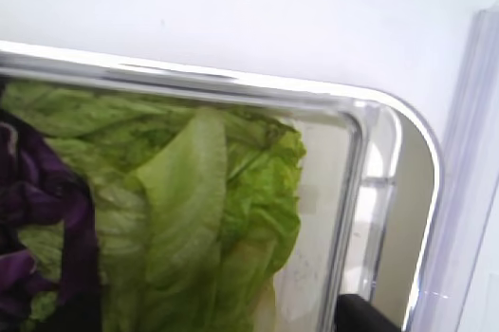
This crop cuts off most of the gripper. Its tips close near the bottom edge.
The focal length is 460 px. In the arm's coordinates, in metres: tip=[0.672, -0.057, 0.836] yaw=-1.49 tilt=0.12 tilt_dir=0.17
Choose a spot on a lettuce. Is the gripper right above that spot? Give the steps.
Lettuce: pixel (189, 273)
Where the gripper would land: (218, 291)
Offset right in the image ~ -0.009 m
Offset up in the image ~ 0.006 m
Image right, in the arm's axes = (cos(yaw), sin(yaw)) = (cos(-1.49), sin(-1.49)) = (0.081, -0.997)
Image up, in the arm's axes = (-sin(yaw), cos(yaw)) = (0.997, 0.081)
Move = offset right * image right + offset up * image up = -0.009 * (0.081, -0.997) + 0.006 * (0.997, 0.081) = (0.005, 0.009) m
Target = tip + move = (0.672, -0.057) + (0.005, 0.009) = (0.677, -0.048) m
Distance to move = sqrt(0.005**2 + 0.009**2) = 0.010 m
Lined up (within 0.02 m)? 0.010 < 0.02, so yes
